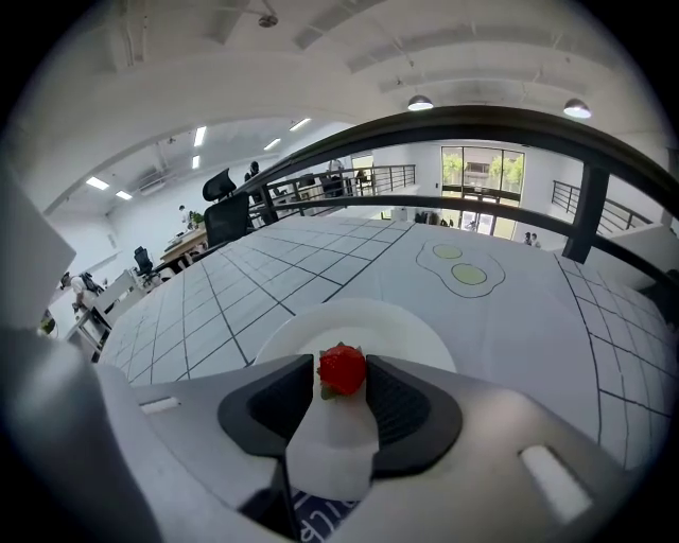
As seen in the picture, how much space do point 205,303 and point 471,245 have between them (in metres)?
0.469

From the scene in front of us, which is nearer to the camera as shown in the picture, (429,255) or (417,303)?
(417,303)

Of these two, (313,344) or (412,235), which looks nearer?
(313,344)

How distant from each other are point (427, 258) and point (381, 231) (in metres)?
0.138

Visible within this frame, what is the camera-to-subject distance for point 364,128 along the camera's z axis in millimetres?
357

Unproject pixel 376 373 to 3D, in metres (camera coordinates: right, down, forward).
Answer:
(0.020, 0.057, 0.082)

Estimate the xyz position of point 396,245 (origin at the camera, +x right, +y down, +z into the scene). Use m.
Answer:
(0.098, -0.051, 0.268)

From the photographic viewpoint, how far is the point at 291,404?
2.72 inches

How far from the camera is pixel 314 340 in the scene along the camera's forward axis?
140 mm

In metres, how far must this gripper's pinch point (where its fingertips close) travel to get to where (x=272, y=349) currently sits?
0.058

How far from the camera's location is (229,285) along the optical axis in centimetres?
26.3

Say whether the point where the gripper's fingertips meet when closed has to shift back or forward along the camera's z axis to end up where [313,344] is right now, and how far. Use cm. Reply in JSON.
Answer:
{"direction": "forward", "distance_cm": 3.1}

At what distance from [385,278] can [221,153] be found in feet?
22.033

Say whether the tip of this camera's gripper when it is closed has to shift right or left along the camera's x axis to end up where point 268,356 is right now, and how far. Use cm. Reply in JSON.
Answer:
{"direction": "left", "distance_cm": 5.4}

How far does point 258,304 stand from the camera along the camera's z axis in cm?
20.2

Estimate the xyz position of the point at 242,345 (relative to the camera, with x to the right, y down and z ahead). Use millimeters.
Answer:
(-106, 77, 149)

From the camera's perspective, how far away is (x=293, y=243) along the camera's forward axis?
0.374 m

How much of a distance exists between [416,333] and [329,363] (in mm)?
73

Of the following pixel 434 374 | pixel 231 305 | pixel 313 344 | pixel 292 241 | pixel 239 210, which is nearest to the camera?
pixel 434 374

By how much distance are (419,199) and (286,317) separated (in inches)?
17.84

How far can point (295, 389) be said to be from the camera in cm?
7.3

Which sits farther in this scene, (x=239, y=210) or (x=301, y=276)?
(x=239, y=210)

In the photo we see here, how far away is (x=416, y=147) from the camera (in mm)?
4315

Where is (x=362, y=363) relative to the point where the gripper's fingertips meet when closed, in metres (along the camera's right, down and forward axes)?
(0.021, 0.004, -0.012)

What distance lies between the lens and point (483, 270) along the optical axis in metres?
0.170

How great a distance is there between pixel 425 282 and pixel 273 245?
0.358 m

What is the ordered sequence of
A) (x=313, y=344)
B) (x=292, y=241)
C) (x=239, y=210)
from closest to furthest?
(x=313, y=344) → (x=292, y=241) → (x=239, y=210)
